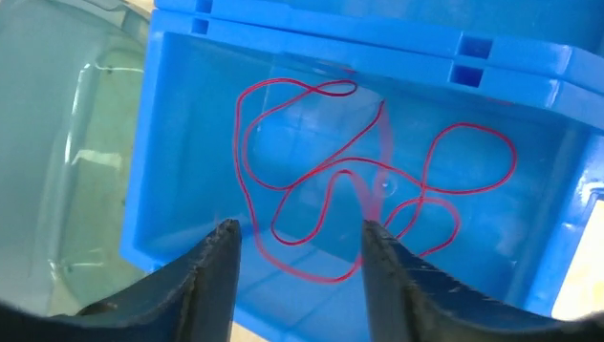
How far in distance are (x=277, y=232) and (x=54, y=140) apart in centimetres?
28.1

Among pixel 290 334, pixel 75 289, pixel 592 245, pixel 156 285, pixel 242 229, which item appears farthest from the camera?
pixel 75 289

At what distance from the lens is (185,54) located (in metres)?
0.240

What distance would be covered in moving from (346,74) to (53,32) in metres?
0.274

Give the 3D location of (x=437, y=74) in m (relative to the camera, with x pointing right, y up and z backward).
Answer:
(0.053, 0.037, -0.162)

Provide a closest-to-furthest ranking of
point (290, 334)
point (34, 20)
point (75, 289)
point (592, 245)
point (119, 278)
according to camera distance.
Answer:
point (290, 334) < point (592, 245) < point (34, 20) < point (119, 278) < point (75, 289)

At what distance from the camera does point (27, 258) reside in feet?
1.521

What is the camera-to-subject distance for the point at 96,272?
1.487ft

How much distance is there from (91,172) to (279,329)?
329 mm

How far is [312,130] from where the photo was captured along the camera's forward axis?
1.013 ft

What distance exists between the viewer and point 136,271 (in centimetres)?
42.2

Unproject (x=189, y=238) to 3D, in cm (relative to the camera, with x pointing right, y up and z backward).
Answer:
(-7.7, -4.6, -28.1)

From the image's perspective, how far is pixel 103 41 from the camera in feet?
1.308

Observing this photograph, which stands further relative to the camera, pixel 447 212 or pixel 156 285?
pixel 447 212

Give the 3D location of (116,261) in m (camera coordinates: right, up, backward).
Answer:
(-0.198, -0.096, -0.435)

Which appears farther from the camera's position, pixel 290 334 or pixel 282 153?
pixel 282 153

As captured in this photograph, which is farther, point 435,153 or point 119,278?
point 119,278

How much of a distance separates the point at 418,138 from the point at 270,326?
0.494ft

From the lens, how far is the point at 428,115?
268 mm

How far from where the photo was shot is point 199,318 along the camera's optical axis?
8.9 centimetres

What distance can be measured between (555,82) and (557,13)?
0.118 metres

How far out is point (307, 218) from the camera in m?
0.317

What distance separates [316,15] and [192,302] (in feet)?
0.461
